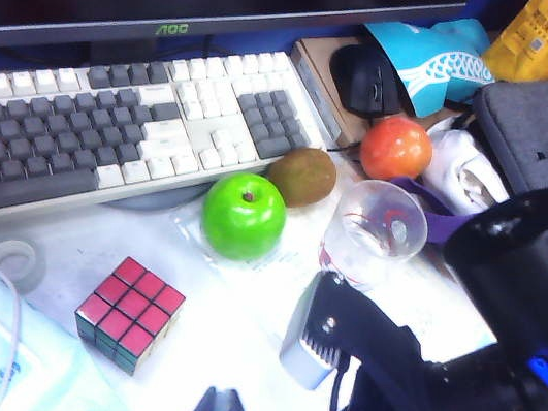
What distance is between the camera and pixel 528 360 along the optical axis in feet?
0.691

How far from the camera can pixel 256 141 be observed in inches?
19.23

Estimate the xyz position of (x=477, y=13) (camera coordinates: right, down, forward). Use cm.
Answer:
(30.7, -29.0, 71.8)

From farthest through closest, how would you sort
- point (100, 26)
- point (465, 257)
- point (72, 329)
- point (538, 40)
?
point (538, 40) > point (72, 329) > point (100, 26) > point (465, 257)

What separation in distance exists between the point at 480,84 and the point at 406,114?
11.6 cm

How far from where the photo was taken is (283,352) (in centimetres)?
23.8

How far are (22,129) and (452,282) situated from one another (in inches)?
17.72

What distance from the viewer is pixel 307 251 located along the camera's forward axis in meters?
0.479

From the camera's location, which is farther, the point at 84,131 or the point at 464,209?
the point at 464,209

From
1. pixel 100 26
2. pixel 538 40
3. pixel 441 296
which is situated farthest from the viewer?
pixel 538 40

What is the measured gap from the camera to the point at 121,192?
0.426 meters

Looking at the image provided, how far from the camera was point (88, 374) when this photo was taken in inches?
13.08

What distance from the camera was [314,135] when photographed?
51.3 centimetres

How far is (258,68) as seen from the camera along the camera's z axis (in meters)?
0.528

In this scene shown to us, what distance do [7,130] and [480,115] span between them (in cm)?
48.9

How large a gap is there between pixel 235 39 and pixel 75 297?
341 millimetres

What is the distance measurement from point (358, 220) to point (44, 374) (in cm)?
30.7

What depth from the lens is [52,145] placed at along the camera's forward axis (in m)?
0.412

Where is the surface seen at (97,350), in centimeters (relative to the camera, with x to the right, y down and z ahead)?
(-14.1, 11.6, 37.4)

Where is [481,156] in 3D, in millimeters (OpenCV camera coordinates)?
(235, -56, 537)

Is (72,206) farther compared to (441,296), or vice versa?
(441,296)

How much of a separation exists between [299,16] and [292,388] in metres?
0.324

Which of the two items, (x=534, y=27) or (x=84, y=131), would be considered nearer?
(x=84, y=131)
